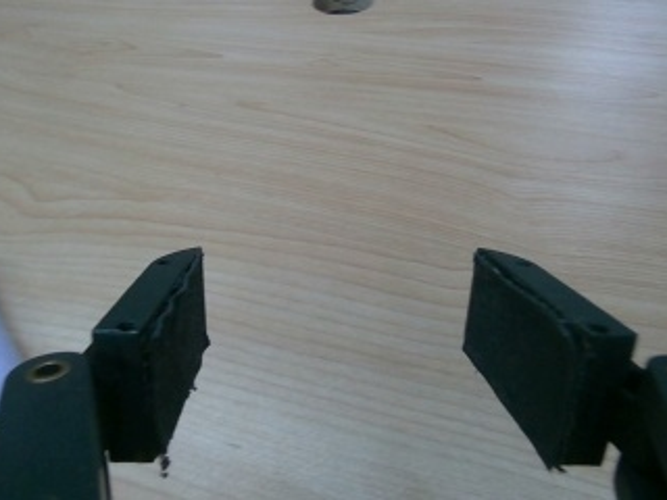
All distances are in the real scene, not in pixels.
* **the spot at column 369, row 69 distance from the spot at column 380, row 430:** 23.0 cm
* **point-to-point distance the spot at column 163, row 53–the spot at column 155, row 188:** 14.8 cm
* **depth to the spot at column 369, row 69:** 29.8 cm
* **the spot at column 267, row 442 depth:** 14.9 cm
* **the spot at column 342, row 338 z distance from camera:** 17.4 cm
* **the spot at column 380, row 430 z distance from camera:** 15.2 cm
